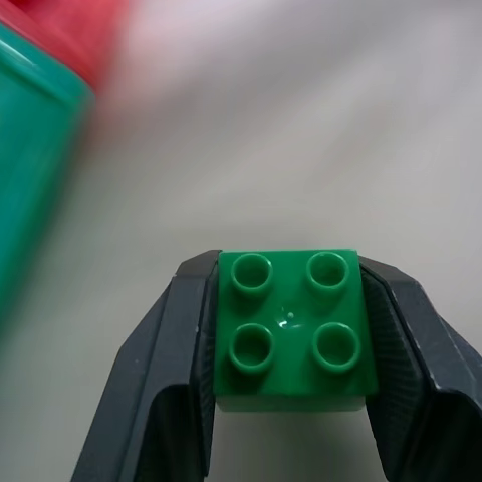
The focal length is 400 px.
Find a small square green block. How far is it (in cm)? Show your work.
Pixel: (292, 331)
Edges: (295, 251), (295, 411)
Size in pixels = 411 − 251 = 160 px
Real size ≈ 3.2 cm
Distance = focal length × real size / size in pixels = 400 × 3.2 / 160 = 8.0 cm
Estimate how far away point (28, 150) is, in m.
0.126
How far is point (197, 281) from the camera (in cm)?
7.4
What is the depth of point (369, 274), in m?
0.081
